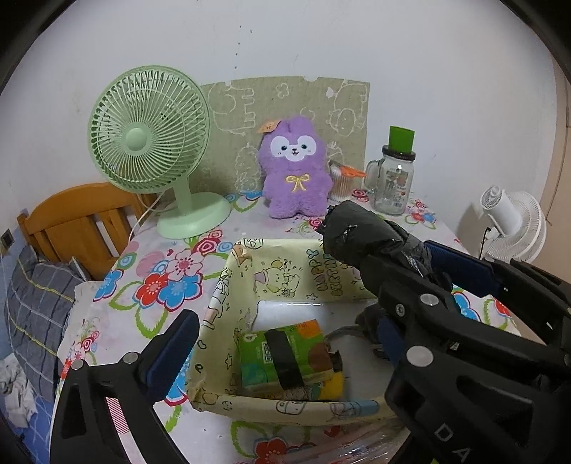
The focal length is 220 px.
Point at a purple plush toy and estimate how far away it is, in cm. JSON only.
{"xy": [296, 171], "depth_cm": 39.0}
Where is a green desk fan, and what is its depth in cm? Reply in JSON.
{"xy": [146, 143], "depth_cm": 23.6}
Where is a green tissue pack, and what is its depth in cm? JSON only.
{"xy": [286, 357], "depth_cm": 16.4}
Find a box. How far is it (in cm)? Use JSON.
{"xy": [286, 271], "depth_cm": 22.6}
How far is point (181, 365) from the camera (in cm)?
8.0
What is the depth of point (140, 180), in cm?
27.8
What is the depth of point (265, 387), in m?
0.149
